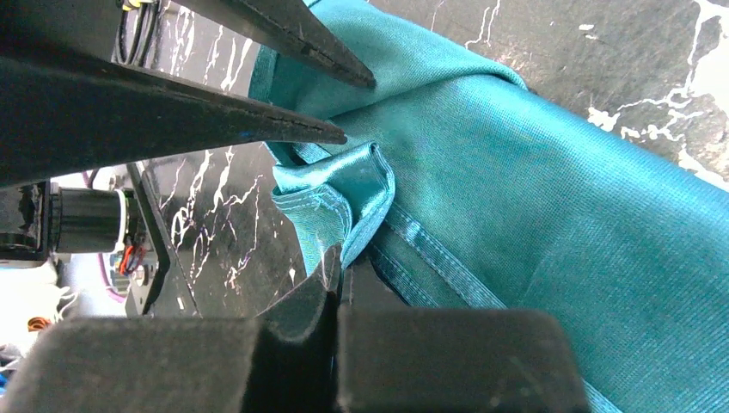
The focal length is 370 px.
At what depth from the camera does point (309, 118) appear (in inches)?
4.62

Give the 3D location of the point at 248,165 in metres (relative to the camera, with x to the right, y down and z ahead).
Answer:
(-0.071, -0.027, 0.227)

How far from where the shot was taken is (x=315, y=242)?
0.155 metres

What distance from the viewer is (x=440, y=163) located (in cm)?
12.3

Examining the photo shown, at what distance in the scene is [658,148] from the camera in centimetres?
9.0

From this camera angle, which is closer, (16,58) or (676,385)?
(16,58)

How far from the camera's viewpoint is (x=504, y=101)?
4.24 inches

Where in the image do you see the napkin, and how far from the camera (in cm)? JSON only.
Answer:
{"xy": [533, 172], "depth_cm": 10.3}

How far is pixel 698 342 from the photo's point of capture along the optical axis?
0.265 ft

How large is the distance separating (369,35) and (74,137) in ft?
0.316

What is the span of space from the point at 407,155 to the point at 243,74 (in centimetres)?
15.6

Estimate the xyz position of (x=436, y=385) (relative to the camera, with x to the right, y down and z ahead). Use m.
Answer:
(0.006, 0.014, 0.030)

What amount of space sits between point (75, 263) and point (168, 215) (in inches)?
15.14

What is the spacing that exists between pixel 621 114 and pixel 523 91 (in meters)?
0.026

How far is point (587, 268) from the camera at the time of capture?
96 millimetres

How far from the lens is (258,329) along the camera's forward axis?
0.036 metres

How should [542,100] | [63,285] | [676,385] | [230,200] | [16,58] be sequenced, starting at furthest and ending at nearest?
[63,285] > [230,200] > [542,100] > [676,385] > [16,58]

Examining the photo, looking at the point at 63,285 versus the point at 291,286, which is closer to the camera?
the point at 291,286
